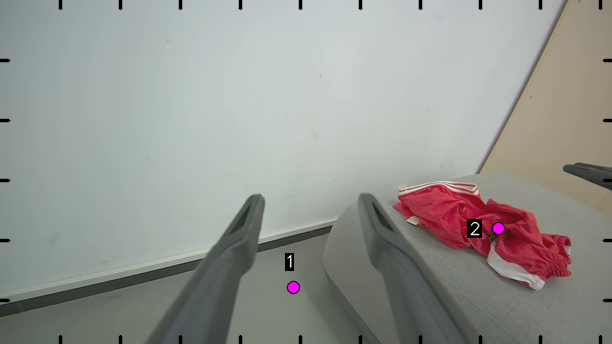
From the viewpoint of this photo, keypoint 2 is 0.422 meters away.
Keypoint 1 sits 0.731 meters from the camera.
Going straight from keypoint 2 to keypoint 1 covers 0.559 meters.
